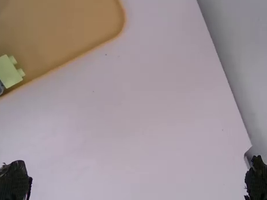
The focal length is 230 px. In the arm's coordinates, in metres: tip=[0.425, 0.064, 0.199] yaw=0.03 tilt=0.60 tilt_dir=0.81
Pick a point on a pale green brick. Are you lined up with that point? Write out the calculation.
Pale green brick: at (6, 71)
Spot straight below the gripper: (62, 111)
Offset right in the picture ≈ -0.061 m
Offset up in the picture ≈ 0.052 m
Picture right, in the arm's axes = (cos(yaw), sin(yaw)) = (cos(0.03), sin(0.03)) = (1.000, 0.030)
Picture up, in the arm's axes = (-sin(yaw), cos(yaw)) = (-0.030, 1.000)
Move = offset right · picture right + offset up · picture up = -0.061 · (1.000, 0.030) + 0.052 · (-0.030, 1.000) = (-0.063, 0.050) m
Target = tip + move = (0.425, 0.064) + (-0.063, 0.050) = (0.362, 0.114) m
Length of the move = √((-0.063)² + 0.050²) = 0.080 m
Lined up (within 0.02 m)? 0.080 ≥ 0.02, so no
